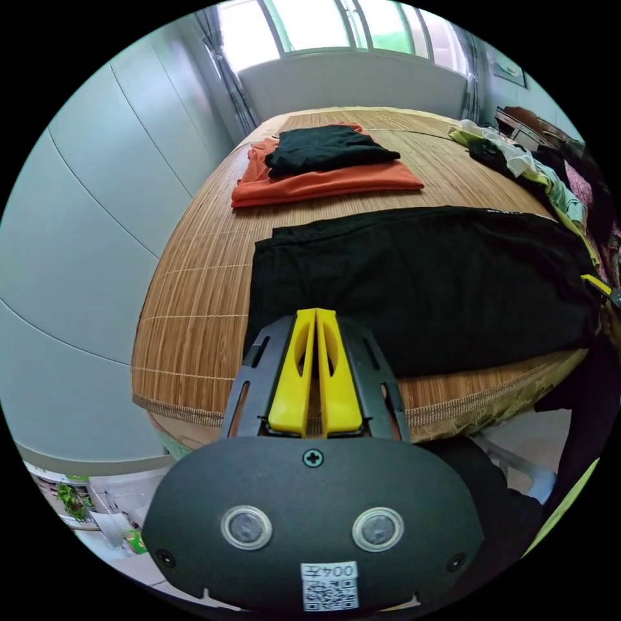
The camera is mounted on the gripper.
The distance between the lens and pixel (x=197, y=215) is 0.27m.
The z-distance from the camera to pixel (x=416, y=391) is 0.13m.
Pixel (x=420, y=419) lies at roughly 0.12m from the camera.
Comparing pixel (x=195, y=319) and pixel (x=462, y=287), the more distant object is pixel (x=195, y=319).
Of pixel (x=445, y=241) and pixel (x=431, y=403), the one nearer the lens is pixel (x=431, y=403).
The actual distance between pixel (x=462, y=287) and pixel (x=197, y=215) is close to 0.43m.
